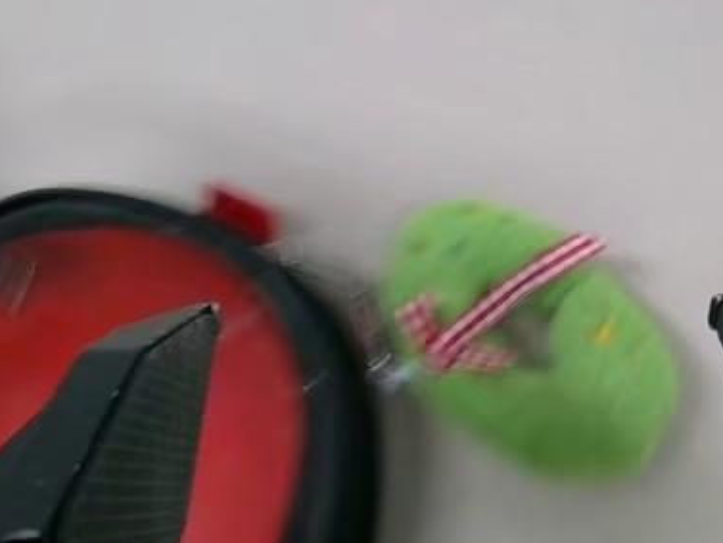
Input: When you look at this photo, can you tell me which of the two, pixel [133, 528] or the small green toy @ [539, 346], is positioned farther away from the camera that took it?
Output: the small green toy @ [539, 346]
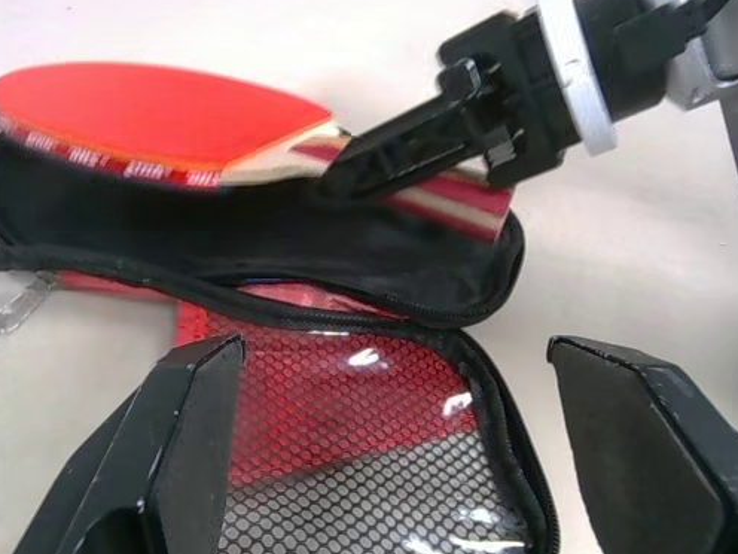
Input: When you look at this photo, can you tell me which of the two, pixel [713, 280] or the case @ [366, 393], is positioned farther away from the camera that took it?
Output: pixel [713, 280]
